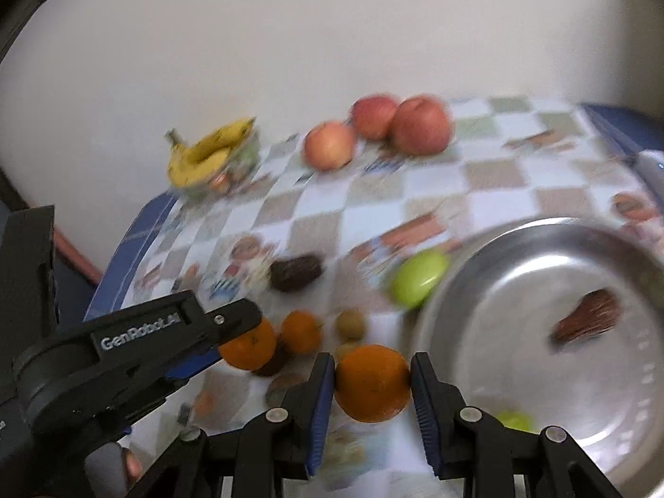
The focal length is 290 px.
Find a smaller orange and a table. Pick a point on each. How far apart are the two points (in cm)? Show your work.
Smaller orange: at (301, 330), depth ≈ 21.5 cm
Table: at (489, 174), depth ≈ 27.1 cm
Difference across the image ≈ 23.5 cm
Depth difference = 27.1 - 21.5 = 5.6 cm
Straight-line distance = sqrt(difference across the image^2 + depth difference^2) = sqrt(23.5^2 + 5.6^2) = 24.2 cm
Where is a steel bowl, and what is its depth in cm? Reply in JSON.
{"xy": [512, 308], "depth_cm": 20.1}
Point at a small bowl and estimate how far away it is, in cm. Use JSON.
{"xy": [239, 160], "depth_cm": 42.4}
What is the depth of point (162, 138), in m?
0.476
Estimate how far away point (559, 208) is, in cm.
22.3
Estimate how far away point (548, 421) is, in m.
0.152
